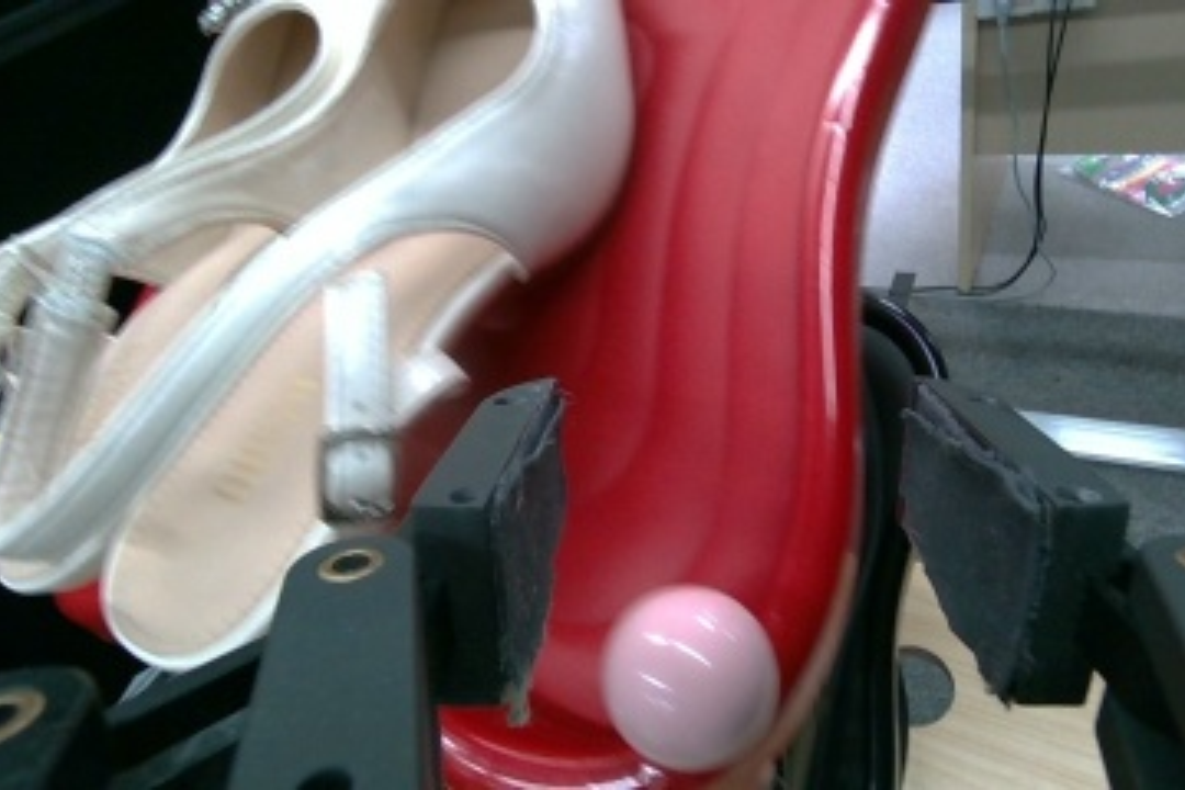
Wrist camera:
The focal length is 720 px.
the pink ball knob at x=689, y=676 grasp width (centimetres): 3.2
